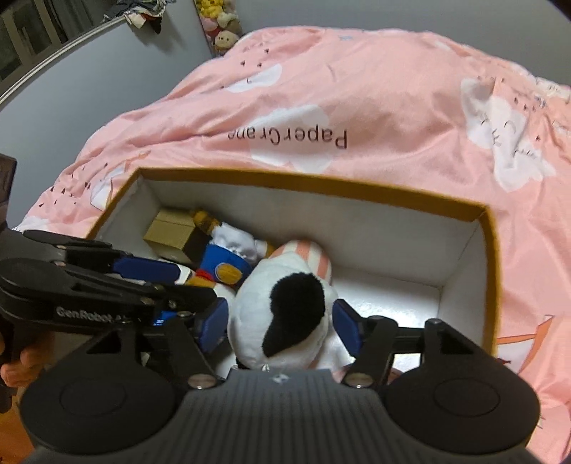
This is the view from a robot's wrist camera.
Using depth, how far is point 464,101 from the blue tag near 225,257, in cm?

They're about 36 cm apart.

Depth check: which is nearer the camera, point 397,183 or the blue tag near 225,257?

The blue tag near 225,257 is closer to the camera.

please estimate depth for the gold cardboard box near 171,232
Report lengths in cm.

It's about 24 cm away.

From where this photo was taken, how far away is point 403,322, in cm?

Its depth is about 20 cm.

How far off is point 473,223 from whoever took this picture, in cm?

Somewhere near 13 cm.

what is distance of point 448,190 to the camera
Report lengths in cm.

Roughly 23 cm.

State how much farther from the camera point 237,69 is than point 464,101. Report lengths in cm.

The gap is 24 cm.

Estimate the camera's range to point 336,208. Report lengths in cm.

Roughly 18 cm from the viewpoint.

